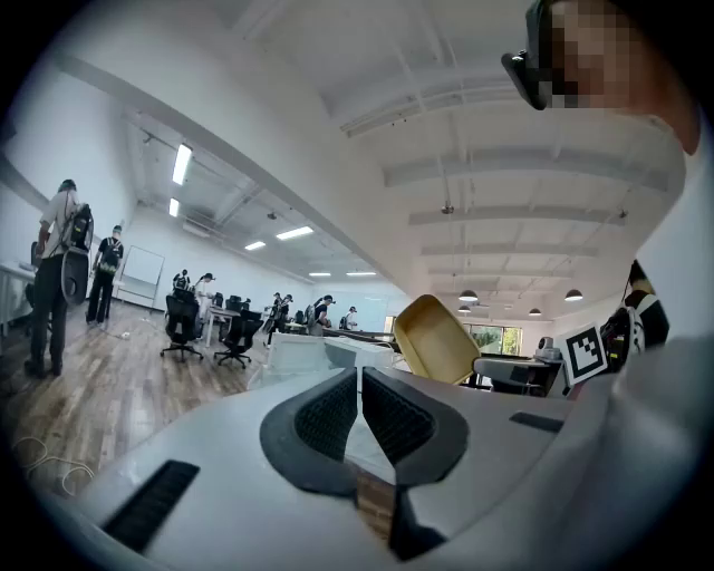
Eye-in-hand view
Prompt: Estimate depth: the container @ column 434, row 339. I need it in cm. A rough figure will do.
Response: It's 28 centimeters away.

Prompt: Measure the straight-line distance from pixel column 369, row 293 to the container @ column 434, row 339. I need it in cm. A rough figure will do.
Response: It's about 602 centimeters.

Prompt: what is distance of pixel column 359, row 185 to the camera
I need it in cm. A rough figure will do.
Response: It's about 218 centimeters away.

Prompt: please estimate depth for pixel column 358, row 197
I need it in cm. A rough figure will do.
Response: Estimated at 220 centimeters.

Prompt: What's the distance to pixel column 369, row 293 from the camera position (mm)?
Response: I'd say 6287 millimeters.

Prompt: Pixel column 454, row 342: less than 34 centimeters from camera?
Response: Yes.

